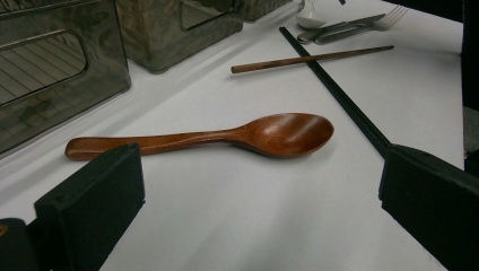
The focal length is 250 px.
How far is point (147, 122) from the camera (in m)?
0.190
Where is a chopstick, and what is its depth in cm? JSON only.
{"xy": [258, 66], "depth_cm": 24.7}
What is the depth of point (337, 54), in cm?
29.2
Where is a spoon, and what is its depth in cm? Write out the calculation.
Position in the image: (285, 136)
Endpoints: (76, 137), (331, 135)
Span in the image = sqrt((331 - 76)**2 + (137 - 135)**2) = 255 px
Real span ~ 17.8 cm
Distance = focal length * real span / span in the image = 250 * 17.8 / 255 = 17.5 cm
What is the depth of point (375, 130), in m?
0.211
